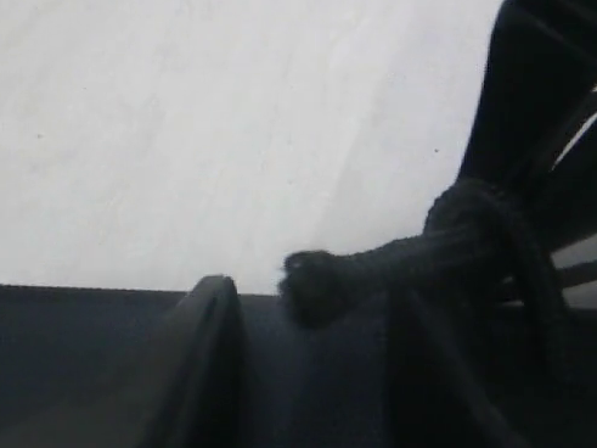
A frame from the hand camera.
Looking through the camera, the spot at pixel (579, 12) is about 11.0 cm away.
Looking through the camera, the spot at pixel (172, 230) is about 22.9 cm away.
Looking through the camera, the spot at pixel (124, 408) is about 7.1 cm away.
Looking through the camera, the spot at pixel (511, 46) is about 11.6 cm away.
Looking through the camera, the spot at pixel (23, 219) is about 23.8 cm away.
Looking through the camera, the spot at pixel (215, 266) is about 22.0 cm away.
